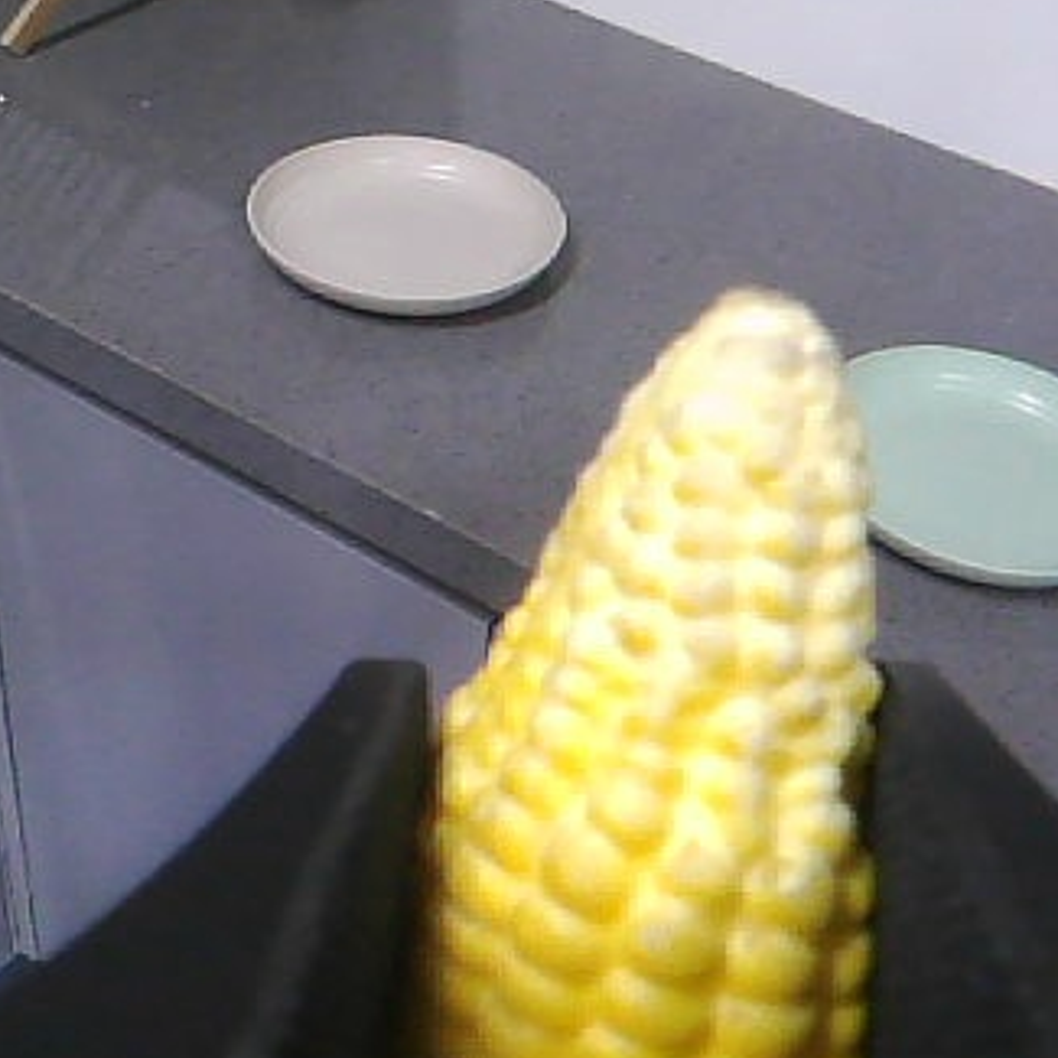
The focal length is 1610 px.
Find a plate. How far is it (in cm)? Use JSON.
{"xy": [398, 226], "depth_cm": 103.3}
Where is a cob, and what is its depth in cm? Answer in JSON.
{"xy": [642, 958], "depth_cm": 9.8}
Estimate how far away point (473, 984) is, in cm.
10.6
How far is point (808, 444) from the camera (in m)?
0.112
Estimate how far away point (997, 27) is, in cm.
118.5
